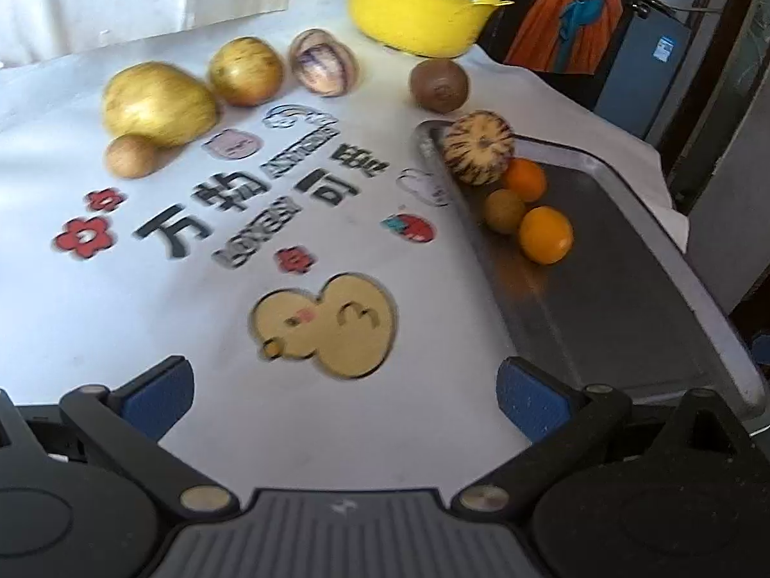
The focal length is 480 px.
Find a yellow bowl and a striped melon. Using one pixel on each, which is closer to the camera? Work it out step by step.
Yellow bowl: pixel (435, 22), depth ≈ 48.1 cm
Striped melon: pixel (481, 140), depth ≈ 30.3 cm
Depths: 30.3 < 48.1
Closer to the camera: striped melon
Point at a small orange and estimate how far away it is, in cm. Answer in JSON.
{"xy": [545, 238], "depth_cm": 26.0}
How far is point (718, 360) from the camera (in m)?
0.236
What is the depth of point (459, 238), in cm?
27.7
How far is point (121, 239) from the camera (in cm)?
21.1
